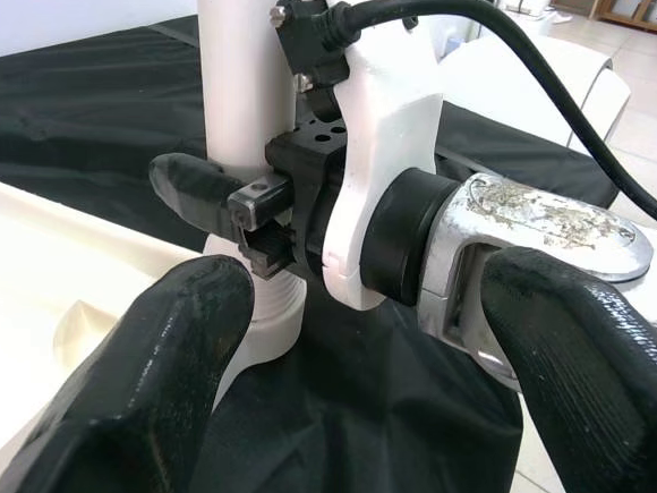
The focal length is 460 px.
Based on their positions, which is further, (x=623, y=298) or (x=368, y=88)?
(x=368, y=88)

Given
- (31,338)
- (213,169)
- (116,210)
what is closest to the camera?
(213,169)

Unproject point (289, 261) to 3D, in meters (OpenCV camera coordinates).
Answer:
(-0.015, 0.005, 0.173)

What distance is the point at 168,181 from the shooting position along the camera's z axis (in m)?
0.172

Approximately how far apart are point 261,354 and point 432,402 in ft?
0.305

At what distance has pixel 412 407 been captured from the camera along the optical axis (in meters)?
0.240

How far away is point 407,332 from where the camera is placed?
269 millimetres

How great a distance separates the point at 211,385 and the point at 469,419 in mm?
197

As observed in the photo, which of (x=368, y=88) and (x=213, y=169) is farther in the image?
(x=213, y=169)

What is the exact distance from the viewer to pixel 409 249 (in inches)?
5.56

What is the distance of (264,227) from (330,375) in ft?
0.353

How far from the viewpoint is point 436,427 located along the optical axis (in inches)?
9.35

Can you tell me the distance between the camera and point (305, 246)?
0.160 metres

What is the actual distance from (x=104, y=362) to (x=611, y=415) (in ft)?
0.222

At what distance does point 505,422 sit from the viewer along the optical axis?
23.7 centimetres

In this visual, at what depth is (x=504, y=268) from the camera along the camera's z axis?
0.093m

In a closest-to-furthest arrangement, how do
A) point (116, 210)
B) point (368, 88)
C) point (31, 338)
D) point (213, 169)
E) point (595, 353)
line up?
point (595, 353) < point (368, 88) < point (213, 169) < point (31, 338) < point (116, 210)

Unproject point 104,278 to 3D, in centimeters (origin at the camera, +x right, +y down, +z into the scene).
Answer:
(-11.9, 1.7, 24.6)

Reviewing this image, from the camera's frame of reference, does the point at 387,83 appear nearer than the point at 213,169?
Yes

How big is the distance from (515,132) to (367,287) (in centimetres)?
41.4

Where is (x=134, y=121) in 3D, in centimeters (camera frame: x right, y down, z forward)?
(-17.7, -11.4, 41.6)

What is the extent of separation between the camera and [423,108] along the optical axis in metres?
0.148

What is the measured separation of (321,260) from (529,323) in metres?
0.087
